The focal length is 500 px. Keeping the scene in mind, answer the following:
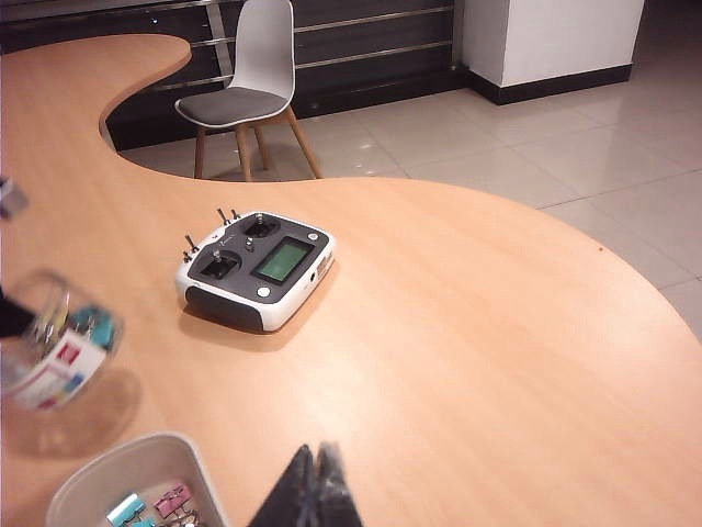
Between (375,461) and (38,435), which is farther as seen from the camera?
(38,435)

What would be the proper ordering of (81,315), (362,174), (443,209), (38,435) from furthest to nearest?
(362,174) > (443,209) > (38,435) > (81,315)

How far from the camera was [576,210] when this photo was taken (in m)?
2.249

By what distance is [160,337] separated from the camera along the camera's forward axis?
0.583m

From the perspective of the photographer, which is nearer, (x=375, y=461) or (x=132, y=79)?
(x=375, y=461)

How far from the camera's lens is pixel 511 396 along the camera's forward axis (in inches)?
19.10

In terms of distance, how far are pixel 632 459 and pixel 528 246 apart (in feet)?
1.045

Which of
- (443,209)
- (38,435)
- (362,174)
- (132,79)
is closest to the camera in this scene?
(38,435)

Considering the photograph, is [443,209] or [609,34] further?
[609,34]

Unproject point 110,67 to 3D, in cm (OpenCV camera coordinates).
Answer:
(-79.1, -62.2, 160.5)

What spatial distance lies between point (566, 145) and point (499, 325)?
2558 millimetres

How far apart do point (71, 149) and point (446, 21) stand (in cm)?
306.8

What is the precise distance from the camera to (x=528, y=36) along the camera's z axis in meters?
3.133

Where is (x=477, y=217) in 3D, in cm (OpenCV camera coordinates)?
(18.1, -6.6, 74.8)

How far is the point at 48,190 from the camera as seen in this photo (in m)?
0.912

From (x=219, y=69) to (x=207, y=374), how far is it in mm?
3013

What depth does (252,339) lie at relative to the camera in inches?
22.47

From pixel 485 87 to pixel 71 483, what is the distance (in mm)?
3534

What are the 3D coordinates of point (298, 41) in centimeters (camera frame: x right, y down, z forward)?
(-38.2, -144.1, 327.3)

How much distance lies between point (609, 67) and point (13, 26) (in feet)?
11.990

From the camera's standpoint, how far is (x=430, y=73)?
3640 millimetres

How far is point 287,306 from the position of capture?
22.51 inches

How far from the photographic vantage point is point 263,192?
858 mm
